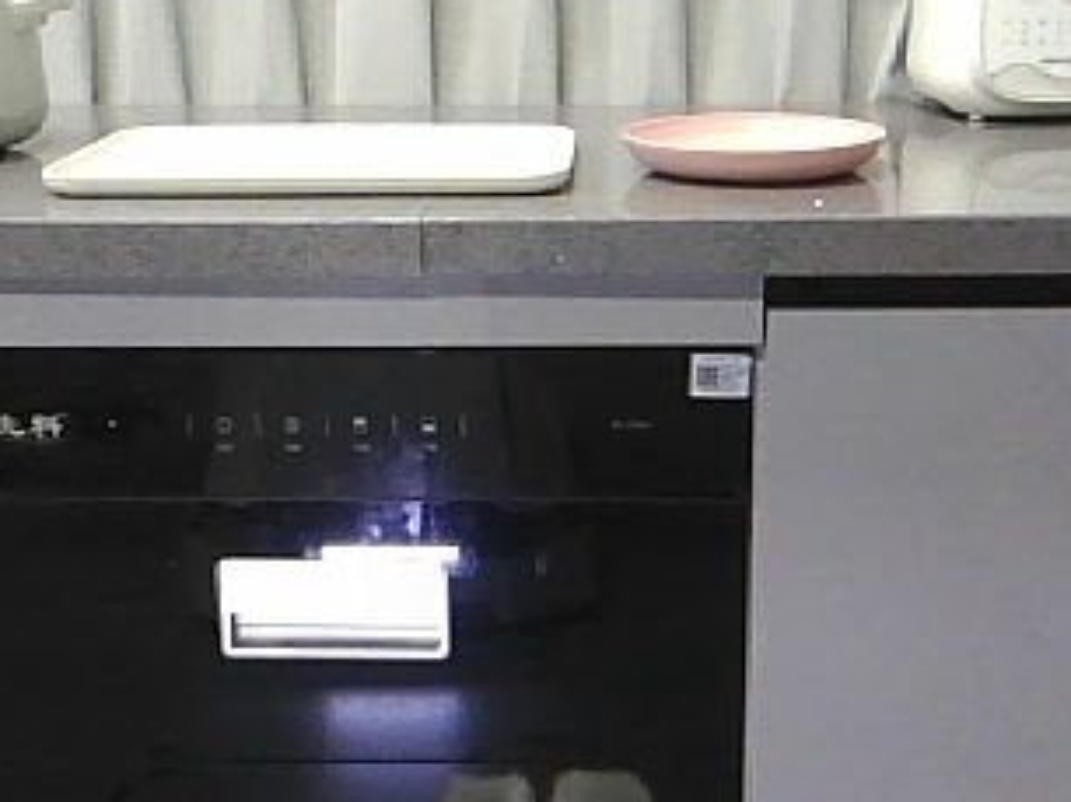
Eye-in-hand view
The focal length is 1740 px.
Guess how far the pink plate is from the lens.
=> ~122.0 cm.
